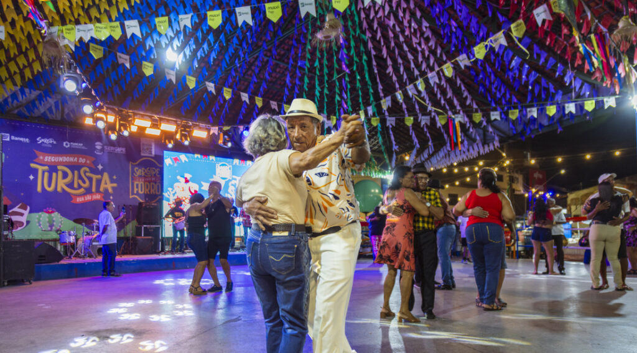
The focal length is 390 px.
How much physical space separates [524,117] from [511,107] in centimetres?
67

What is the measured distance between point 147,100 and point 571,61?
12755mm

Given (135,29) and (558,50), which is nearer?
(135,29)

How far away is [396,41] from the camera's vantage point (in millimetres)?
10336

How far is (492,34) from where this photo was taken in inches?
347

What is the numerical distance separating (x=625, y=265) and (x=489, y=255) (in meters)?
3.39

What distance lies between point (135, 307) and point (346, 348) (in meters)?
3.42

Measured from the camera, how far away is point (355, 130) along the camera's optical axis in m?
1.96

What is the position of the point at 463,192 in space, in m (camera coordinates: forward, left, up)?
(22.81, -8.49, -0.96)

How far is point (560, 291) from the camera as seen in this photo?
557 centimetres

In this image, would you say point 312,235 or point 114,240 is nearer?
point 312,235

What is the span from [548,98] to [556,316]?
9587 millimetres

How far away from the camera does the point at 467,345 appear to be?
2.92 meters

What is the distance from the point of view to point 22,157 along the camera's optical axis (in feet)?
37.8

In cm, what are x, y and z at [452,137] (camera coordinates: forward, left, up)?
(1308, -449, 132)

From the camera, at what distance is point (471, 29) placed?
879 cm

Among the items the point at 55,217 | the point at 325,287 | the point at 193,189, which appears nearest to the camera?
the point at 325,287

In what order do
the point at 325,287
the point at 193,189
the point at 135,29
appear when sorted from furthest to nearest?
the point at 193,189
the point at 135,29
the point at 325,287

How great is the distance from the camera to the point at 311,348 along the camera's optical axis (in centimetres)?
306

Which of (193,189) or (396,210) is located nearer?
(396,210)

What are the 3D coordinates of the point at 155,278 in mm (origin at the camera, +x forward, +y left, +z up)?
(8211, 3434, -2139)

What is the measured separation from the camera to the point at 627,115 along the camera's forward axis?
39.7 ft

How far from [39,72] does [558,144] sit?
17.3 meters
